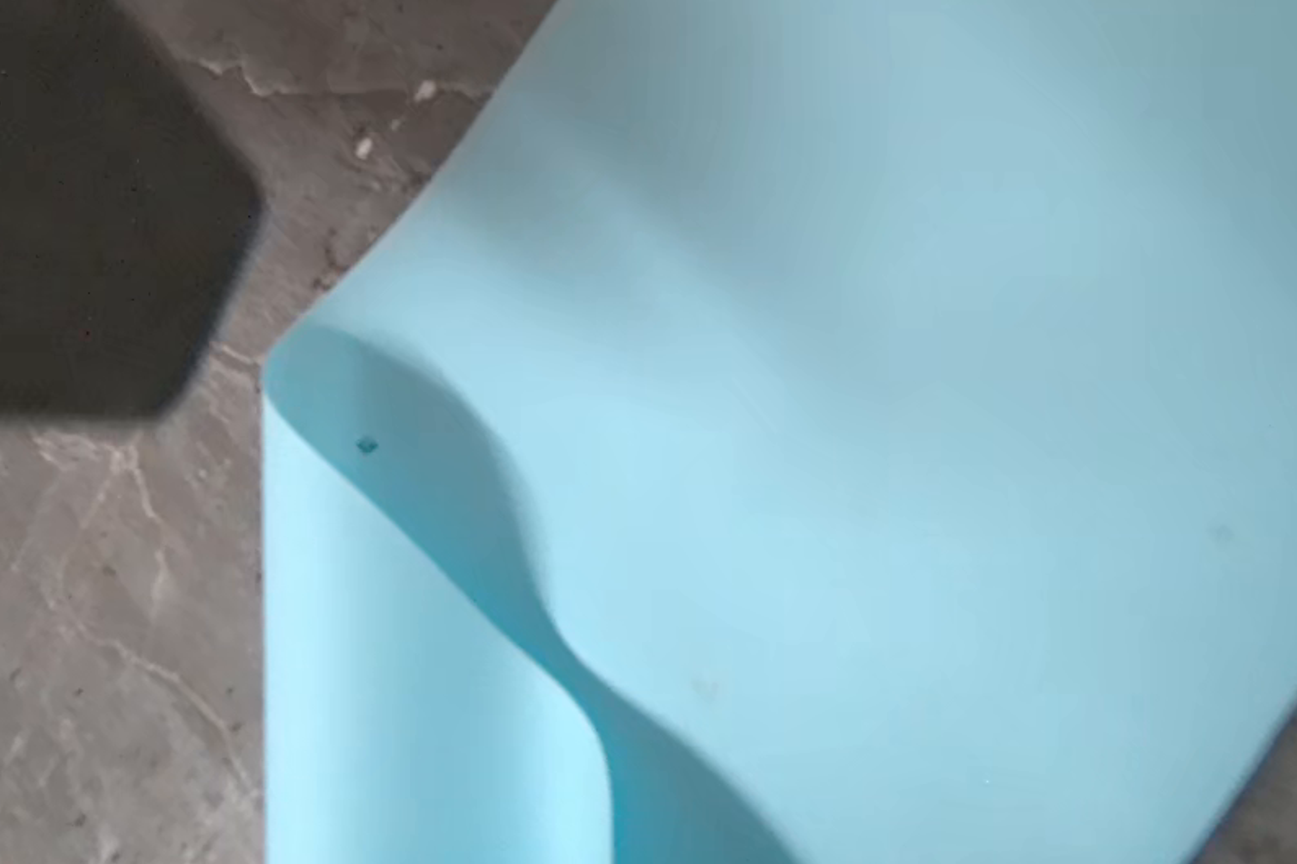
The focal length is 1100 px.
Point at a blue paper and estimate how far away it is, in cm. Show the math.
Pixel: (1077, 141)
Opposite edges: (424, 195), (1249, 771)
Apparent size = √((1249 - 424)² + (771 - 195)²) = 1006 px
Actual size ≈ 9.7 cm
Distance from the camera = focal length × actual size / apparent size = 1100 × 9.7 / 1006 = 10.6 cm
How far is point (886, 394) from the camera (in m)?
0.102
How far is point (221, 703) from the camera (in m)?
0.123
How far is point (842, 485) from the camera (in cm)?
10.2
